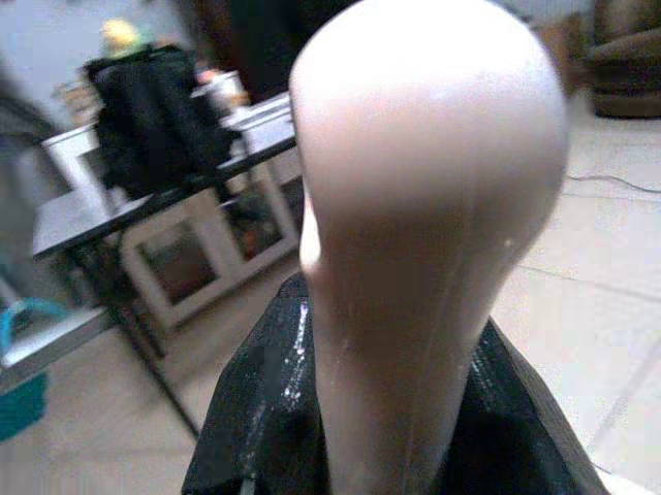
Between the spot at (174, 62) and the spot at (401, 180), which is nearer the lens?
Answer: Closer: the spot at (401, 180)
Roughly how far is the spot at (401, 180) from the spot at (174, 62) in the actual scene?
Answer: Straight line: 86.7 cm.
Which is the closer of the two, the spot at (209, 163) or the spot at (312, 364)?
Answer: The nearer one is the spot at (312, 364).
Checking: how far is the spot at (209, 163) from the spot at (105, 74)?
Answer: Around 24.5 cm, point to point.
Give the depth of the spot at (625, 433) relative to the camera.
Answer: The spot at (625, 433) sits about 78.2 cm away.
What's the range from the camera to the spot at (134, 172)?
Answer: Somewhere near 85.6 cm.
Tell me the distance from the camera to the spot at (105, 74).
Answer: Approximately 78.5 cm.
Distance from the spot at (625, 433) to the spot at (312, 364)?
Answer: Around 96.9 cm, point to point.
